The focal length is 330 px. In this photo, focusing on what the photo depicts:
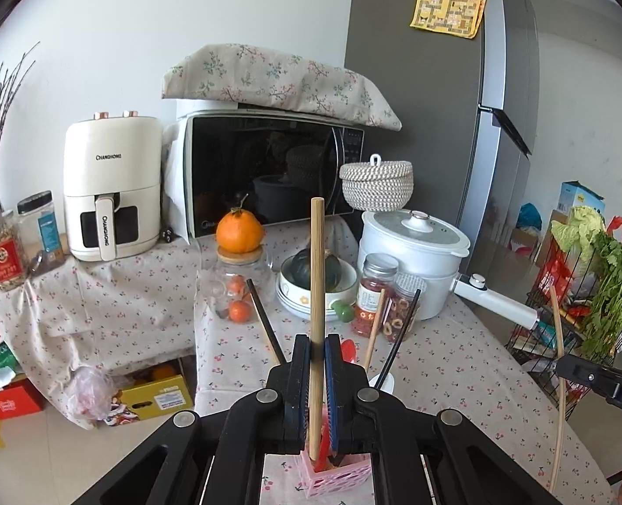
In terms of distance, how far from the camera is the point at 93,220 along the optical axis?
39.4 centimetres

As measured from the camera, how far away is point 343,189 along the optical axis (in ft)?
1.97

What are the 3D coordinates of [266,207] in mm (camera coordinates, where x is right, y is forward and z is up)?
(-99, 596, 102)

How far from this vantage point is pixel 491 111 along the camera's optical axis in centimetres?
52.4

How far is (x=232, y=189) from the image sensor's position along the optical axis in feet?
1.71

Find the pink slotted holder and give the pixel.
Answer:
(333, 478)

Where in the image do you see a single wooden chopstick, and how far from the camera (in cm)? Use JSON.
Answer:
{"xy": [316, 285], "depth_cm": 11.9}

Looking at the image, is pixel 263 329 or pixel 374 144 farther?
pixel 374 144

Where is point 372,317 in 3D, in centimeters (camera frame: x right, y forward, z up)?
(10.7, 45.2, -11.2)

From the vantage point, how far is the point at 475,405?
326 mm

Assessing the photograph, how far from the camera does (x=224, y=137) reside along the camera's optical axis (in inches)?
18.12

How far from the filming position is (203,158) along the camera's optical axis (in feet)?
1.49

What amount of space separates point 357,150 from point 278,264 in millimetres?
369

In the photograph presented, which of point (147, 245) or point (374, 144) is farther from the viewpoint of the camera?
point (374, 144)

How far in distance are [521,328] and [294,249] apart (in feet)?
2.25

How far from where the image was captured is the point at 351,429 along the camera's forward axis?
0.06 m

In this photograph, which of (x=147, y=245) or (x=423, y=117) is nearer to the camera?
(x=147, y=245)

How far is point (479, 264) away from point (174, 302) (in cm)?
91.6

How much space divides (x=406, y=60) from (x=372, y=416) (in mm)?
949
